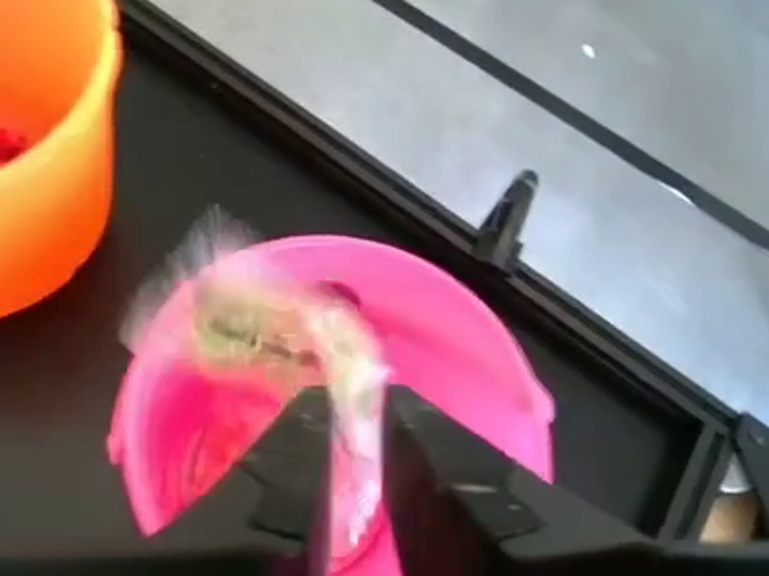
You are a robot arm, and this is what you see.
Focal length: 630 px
Q1. In this wrist-cam shot, is the pink bucket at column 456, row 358 on the left or the right side of the fingers?
A1. right

Q2. How deep is the pink bucket relative to the fingertips, in the gripper's pointing direction? Roughly is fine.
A2. about 5 inches

